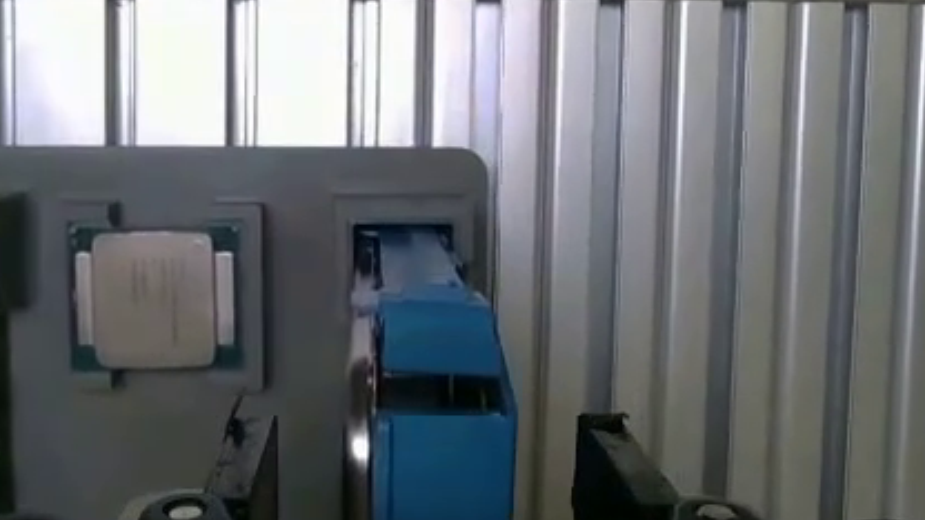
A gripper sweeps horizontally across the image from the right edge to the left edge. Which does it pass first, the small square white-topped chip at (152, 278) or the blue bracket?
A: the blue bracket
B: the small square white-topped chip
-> A
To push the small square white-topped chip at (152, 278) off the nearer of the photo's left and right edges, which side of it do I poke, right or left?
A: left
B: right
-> B
